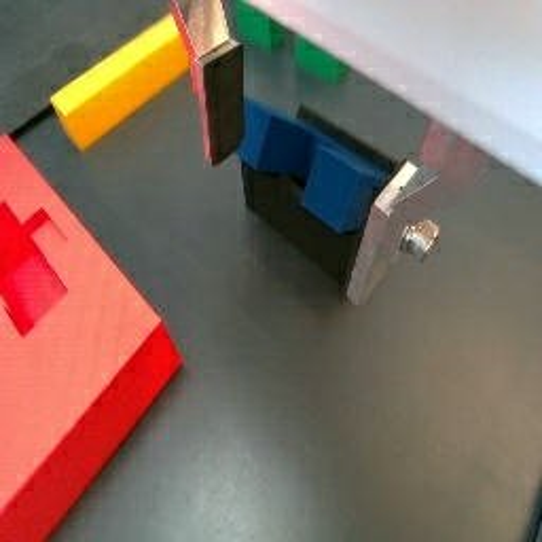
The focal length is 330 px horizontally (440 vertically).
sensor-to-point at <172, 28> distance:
400 mm
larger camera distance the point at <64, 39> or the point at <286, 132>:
the point at <64, 39>
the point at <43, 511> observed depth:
190 mm
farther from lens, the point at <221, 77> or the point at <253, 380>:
the point at <253, 380>
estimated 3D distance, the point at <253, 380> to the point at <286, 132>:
138 mm
